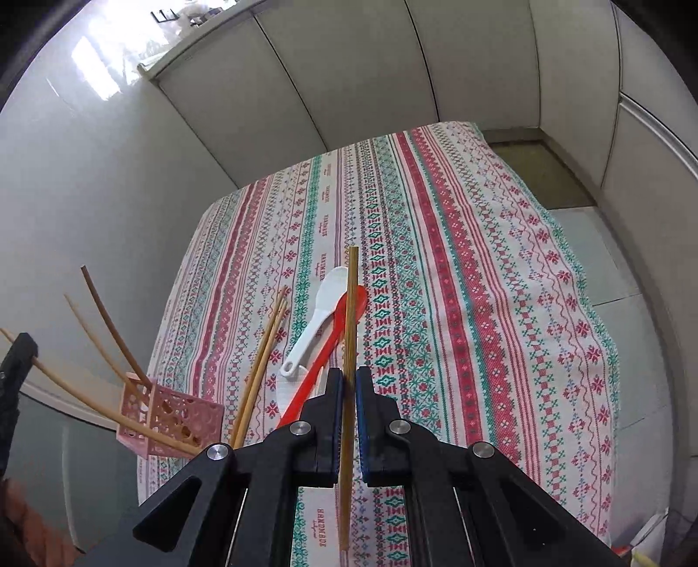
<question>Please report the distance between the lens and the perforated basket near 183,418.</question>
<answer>21.4 cm</answer>
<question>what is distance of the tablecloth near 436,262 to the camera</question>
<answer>27.0 cm</answer>
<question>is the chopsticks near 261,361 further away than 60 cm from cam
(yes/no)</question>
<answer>no</answer>
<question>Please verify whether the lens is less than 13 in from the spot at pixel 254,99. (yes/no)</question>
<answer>no</answer>
